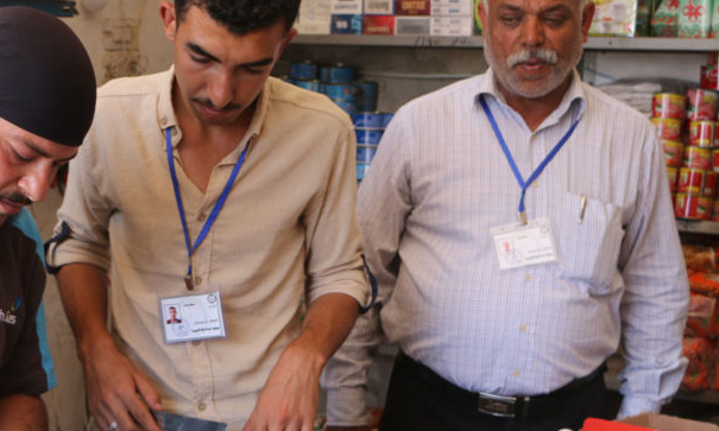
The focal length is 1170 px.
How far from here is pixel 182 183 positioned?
229 centimetres

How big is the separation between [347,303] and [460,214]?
689 mm

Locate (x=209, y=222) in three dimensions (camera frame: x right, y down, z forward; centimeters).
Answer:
(-29, 1, 229)

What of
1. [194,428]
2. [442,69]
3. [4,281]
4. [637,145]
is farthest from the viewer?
[442,69]

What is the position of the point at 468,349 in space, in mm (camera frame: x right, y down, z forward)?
(266, 328, 2897)

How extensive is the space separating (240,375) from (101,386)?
0.91 feet

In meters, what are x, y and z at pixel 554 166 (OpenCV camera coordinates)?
(0.48, -0.12, 2.97)

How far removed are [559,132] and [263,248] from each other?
1020 mm

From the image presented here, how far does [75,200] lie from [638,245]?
4.82 ft

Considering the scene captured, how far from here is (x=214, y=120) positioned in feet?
7.06

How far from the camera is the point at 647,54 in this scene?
4.38 metres

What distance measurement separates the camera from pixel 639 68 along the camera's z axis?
4.40m

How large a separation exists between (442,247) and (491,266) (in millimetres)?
142

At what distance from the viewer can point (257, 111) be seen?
2.31 meters

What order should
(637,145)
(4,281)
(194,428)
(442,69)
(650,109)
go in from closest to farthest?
(4,281) < (194,428) < (637,145) < (650,109) < (442,69)

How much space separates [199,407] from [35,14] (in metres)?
0.89

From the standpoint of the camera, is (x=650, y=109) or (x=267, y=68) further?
(x=650, y=109)

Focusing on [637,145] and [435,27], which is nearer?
[637,145]

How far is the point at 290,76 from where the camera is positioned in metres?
4.81

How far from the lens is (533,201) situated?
116 inches

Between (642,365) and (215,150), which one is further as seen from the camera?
(642,365)

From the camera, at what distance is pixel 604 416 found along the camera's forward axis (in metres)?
3.16

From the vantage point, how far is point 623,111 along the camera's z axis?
3.08 m
